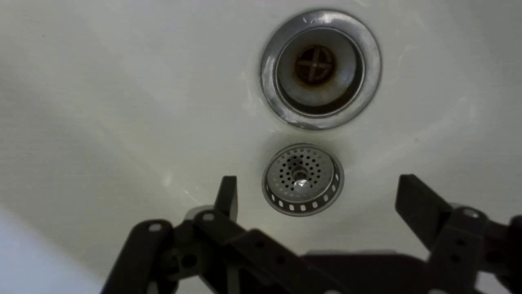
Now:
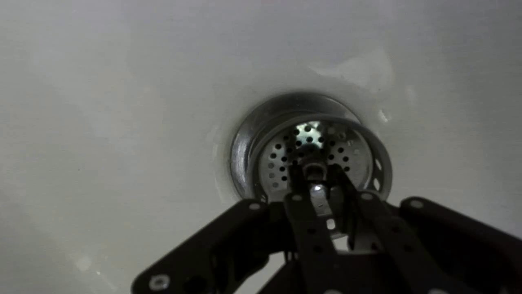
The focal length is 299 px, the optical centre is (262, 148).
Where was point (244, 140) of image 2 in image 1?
[270, 60]
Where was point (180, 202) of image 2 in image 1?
[226, 120]
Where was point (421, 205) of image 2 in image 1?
on the gripper
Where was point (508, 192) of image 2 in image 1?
[507, 74]
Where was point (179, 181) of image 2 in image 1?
[222, 103]
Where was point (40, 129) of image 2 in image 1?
[110, 74]
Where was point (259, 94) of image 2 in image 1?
[278, 18]
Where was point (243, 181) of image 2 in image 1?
[273, 96]
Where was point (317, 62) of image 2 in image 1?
out of view
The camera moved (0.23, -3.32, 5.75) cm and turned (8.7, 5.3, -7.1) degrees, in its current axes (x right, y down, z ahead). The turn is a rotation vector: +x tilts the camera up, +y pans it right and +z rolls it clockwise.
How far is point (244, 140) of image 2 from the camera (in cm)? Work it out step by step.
Match in image 1: (270, 60)
Lens distortion: small
Without the rotation = (270, 60) rotated by (-8.7, -5.3, 7.1) degrees = (250, 107)
Shift in y = 107 - 140 = -33 px
Pixels from centre = 107 - 148 = -41 px
Depth = (focal length × move down - pixels from centre × move ahead) / shift = (299 × (-3.32) - (-41) × 5.75) / (-33) = (-992.68 - (-235.75)) / (-33) = -756.93 / (-33) = 22.9 cm
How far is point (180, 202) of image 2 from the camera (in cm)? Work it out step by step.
Match in image 1: (226, 120)
Lens distortion: small
Without the rotation = (226, 120) rotated by (-8.7, -5.3, 7.1) degrees = (199, 159)
Shift in y = 159 - 202 = -43 px
Pixels from centre = 159 - 148 = 11 px
Depth = (focal length × move down - pixels from centre × move ahead) / shift = (299 × (-3.32) - 11 × 5.75) / (-43) = (-992.68 - 63.25) / (-43) = -1055.93 / (-43) = 24.6 cm
